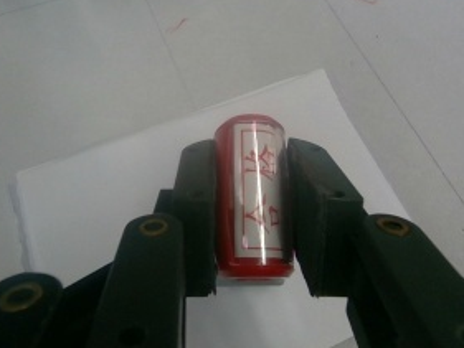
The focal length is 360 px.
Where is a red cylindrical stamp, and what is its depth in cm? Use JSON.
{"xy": [255, 243], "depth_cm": 8.8}
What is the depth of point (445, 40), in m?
0.188
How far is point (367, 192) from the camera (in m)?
0.153
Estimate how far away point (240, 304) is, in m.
0.133
